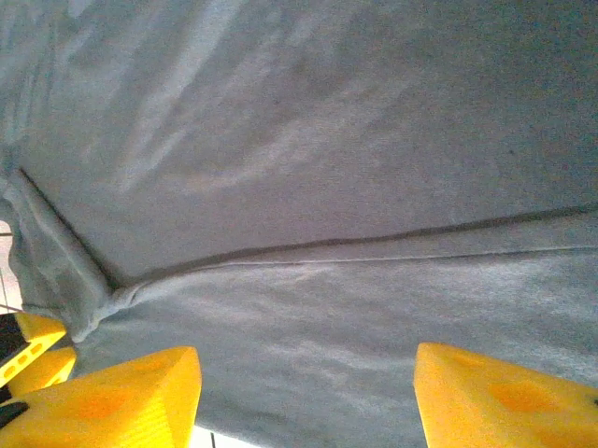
### Of pixel (167,344) and pixel (72,283), is the latter farther from the camera? Reply YES or NO.
YES.

### For this image, is pixel (292,139) less than 400 millimetres away from the camera? Reply YES or NO.
YES.

### What's the z-distance of pixel (197,118) from the camera?
229 millimetres, roughly.

### Depth to pixel (367,154), please.
That's 170 millimetres.

